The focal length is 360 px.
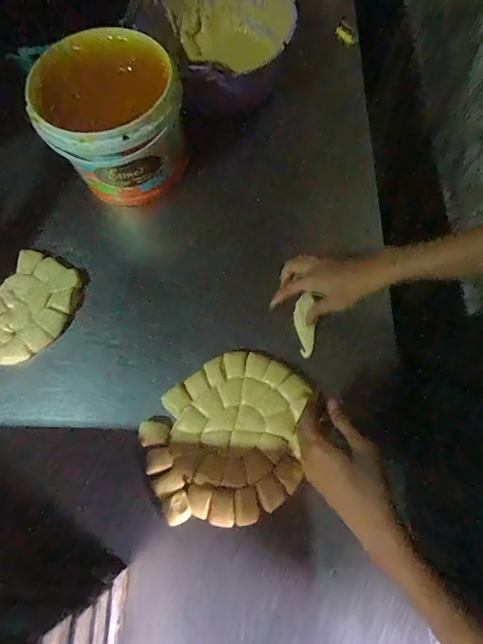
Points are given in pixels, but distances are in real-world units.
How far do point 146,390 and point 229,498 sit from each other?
0.198 m

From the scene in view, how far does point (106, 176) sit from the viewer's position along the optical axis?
594 millimetres

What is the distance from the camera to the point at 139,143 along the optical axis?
0.534 meters

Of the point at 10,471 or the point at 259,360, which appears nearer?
the point at 259,360

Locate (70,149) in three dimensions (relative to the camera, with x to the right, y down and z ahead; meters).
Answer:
(-0.248, -0.251, 0.527)

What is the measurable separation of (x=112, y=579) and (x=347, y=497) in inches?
11.68

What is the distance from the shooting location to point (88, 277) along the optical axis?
1.998 feet

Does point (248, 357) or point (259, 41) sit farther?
point (259, 41)

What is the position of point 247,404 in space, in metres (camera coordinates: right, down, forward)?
(0.008, 0.117, 0.515)

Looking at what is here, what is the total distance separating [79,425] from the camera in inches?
21.06

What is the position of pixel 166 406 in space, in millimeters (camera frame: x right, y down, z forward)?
(-110, 123, 531)

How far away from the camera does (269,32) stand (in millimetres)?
768

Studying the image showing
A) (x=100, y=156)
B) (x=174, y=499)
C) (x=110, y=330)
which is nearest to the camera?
(x=174, y=499)

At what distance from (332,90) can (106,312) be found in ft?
1.909

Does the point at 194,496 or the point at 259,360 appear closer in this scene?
the point at 194,496

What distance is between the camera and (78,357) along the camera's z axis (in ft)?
1.889

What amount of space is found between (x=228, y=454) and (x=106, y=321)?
0.287m

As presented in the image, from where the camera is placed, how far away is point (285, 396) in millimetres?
516

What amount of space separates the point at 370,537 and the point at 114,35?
764 millimetres

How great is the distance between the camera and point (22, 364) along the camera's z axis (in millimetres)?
565

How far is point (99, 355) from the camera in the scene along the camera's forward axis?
1.893 feet

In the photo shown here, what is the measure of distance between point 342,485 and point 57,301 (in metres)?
0.499

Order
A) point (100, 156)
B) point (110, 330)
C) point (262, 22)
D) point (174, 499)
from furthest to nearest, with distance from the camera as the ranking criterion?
point (262, 22) > point (110, 330) > point (100, 156) > point (174, 499)
